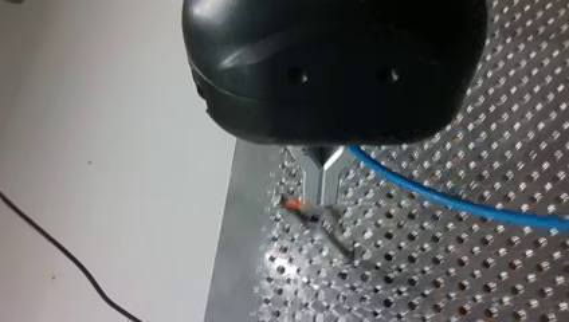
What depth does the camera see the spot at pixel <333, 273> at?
approximately 15.0in
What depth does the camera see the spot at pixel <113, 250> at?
approximately 51.5in
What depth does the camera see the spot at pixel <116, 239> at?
approximately 52.1in
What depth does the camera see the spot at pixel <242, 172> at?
approximately 17.7in
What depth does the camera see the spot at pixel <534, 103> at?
approximately 15.2in
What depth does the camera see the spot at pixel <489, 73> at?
approximately 16.2in
